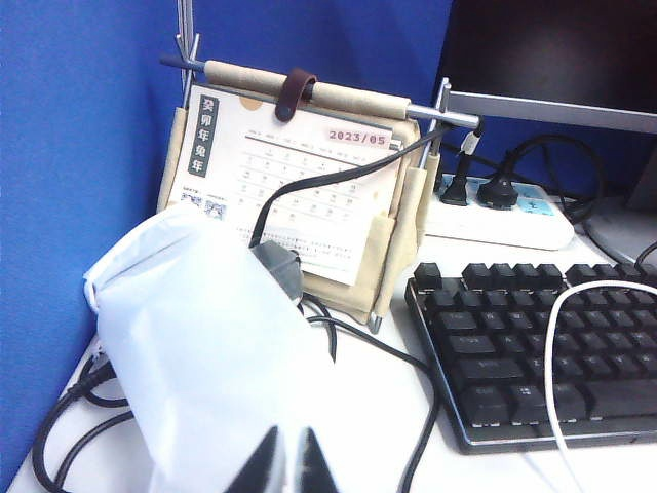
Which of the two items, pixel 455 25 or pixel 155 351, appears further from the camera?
pixel 455 25

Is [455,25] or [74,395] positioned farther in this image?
[455,25]

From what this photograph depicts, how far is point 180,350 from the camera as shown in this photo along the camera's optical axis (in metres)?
0.232

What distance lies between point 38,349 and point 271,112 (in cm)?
20.8

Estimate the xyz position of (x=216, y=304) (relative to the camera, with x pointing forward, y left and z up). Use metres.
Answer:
(0.258, 0.067, -0.031)

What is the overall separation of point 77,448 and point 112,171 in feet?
0.572

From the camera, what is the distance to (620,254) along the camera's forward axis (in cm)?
46.1

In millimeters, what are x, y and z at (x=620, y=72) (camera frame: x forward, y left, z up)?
(370, -224, 139)

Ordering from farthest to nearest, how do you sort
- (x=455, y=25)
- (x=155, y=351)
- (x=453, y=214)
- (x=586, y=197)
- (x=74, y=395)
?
(x=586, y=197) > (x=453, y=214) > (x=455, y=25) > (x=74, y=395) > (x=155, y=351)

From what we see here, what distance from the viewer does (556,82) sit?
374 mm

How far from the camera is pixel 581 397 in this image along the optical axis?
26.3 cm

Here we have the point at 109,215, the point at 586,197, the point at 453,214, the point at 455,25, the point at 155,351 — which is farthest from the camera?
the point at 586,197

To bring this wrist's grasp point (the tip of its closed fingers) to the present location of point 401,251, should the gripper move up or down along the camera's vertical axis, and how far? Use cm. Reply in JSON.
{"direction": "up", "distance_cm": 3.6}

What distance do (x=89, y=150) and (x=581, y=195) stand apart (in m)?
0.538

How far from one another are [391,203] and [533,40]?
17.4 centimetres

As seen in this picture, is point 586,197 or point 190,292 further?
point 586,197

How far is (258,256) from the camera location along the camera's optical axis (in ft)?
1.019

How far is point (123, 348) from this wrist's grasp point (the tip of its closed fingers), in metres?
0.173

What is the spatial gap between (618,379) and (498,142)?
33.2 cm

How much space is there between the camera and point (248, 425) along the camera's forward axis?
0.701 ft

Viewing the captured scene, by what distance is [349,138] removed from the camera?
0.324 metres

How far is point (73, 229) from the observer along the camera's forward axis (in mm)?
271

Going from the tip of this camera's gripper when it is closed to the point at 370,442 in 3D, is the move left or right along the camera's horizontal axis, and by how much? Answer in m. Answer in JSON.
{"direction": "right", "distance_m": 0.028}

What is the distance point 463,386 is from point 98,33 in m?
0.301

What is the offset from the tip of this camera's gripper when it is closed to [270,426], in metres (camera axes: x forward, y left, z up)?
(0.121, 0.022, -0.045)

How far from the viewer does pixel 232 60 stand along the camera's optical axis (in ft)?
1.633

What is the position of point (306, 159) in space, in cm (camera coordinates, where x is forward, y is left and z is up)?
(33.5, 2.2, 6.3)
